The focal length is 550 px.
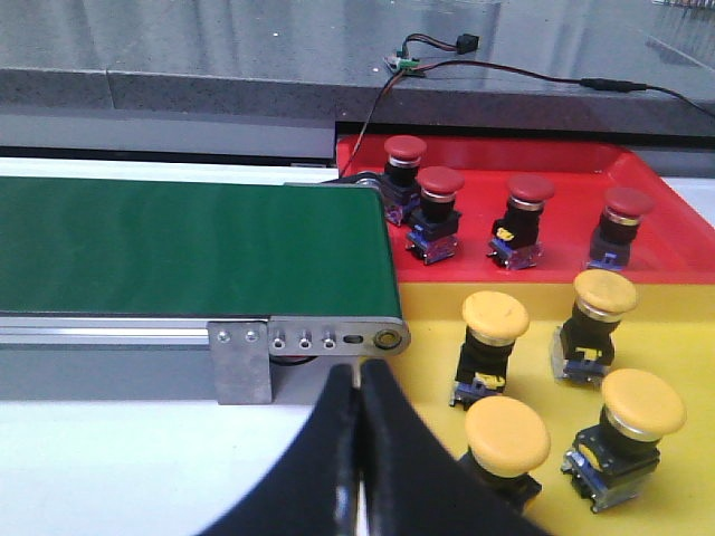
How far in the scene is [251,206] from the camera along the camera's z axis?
402mm

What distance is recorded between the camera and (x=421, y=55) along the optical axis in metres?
0.631

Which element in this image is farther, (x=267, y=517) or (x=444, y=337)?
(x=444, y=337)

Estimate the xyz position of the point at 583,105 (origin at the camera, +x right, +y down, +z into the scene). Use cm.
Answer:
(23.5, -15.3, 56.7)

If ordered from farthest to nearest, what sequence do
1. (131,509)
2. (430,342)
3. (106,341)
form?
(430,342)
(106,341)
(131,509)

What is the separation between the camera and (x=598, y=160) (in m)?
0.612

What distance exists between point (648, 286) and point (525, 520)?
40.5 centimetres

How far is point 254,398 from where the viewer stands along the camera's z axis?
0.341 m

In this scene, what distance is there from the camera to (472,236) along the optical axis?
1.657 feet

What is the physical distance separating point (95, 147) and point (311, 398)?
0.406 meters

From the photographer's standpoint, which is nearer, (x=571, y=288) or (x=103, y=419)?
(x=103, y=419)

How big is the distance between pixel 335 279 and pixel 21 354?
0.213 m

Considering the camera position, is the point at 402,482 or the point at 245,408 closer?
the point at 402,482

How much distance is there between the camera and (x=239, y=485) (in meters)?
0.301

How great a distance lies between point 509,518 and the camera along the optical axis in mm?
62

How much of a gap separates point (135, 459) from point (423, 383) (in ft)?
0.587

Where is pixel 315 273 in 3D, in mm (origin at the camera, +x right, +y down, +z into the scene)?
(-24, 11, 342)

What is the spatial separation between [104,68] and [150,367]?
327mm

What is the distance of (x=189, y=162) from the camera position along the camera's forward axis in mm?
607

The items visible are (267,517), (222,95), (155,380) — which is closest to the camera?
(267,517)

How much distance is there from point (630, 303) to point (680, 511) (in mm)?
115

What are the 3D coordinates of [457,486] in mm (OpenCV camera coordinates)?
(13, 29, 70)

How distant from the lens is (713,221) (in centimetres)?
55.8
